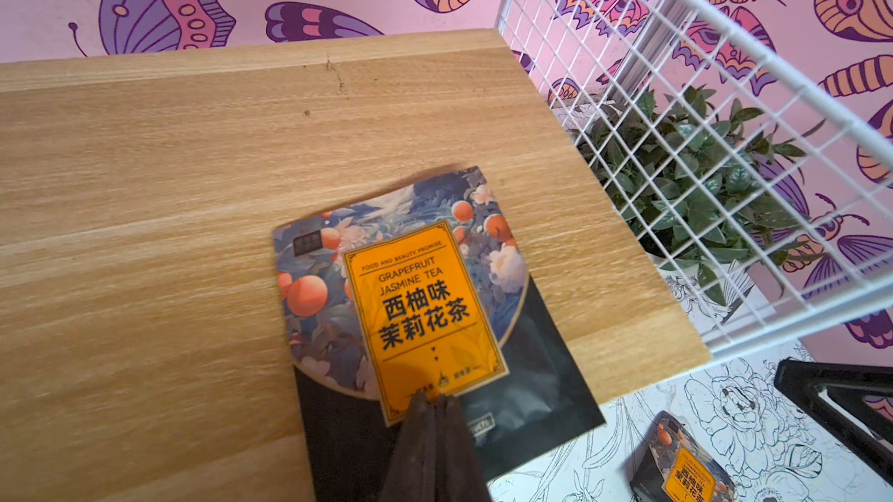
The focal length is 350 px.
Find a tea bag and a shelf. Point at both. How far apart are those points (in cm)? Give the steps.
Tea bag: pixel (412, 289), depth ≈ 10.8 cm
Shelf: pixel (168, 169), depth ≈ 13.9 cm
Difference across the image ≈ 10.6 cm
Depth difference = 13.9 - 10.8 = 3.1 cm
Straight-line distance = sqrt(difference across the image^2 + depth difference^2) = sqrt(10.6^2 + 3.1^2) = 11.0 cm
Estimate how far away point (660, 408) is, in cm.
35.2
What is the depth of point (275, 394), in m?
0.099
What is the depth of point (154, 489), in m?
0.086
